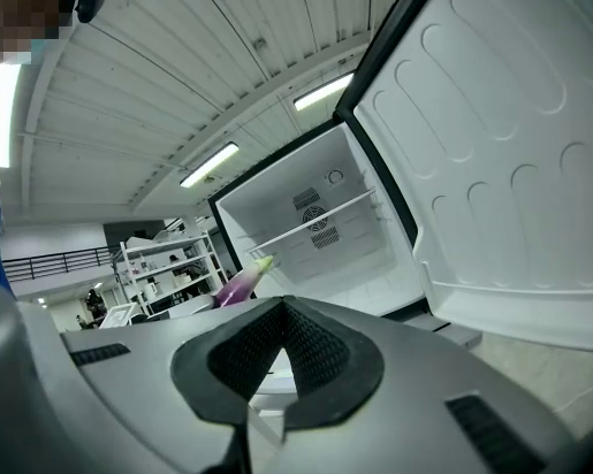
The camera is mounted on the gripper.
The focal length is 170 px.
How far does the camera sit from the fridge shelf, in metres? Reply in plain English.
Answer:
Roughly 0.42 m.
